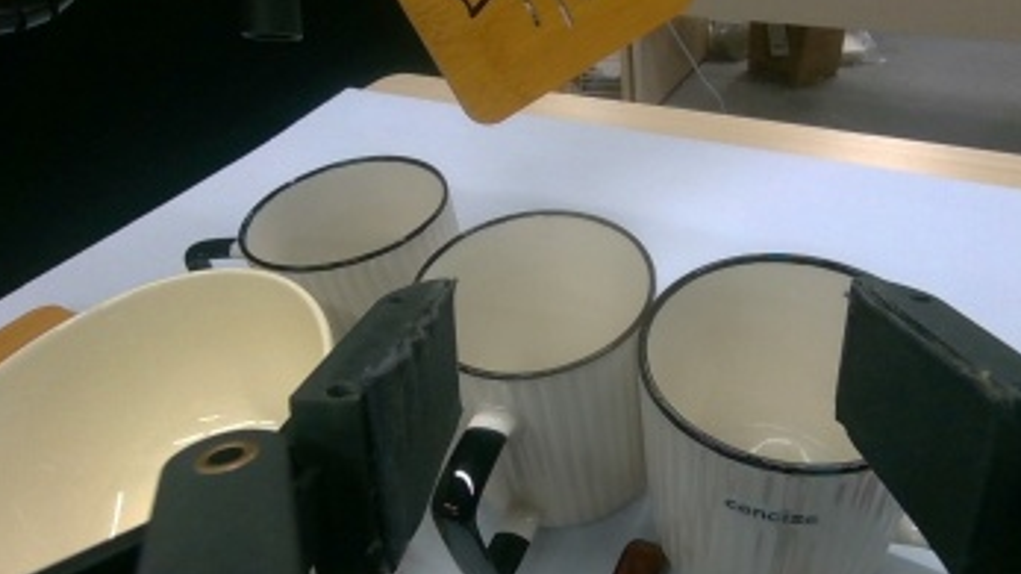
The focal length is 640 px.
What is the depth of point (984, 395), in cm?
6.7
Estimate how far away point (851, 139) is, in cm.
50.9
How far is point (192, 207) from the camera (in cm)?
48.5
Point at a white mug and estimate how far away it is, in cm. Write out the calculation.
Location: (551, 269)
Edge pixels: (535, 212), (550, 524)
Size in the image = √((550 − 535)² + (524 − 212)²) = 312 px
Real size ≈ 12.0 cm
Distance = focal length × real size ÷ size in the image = 640 × 12.0 ÷ 312 = 24.6 cm
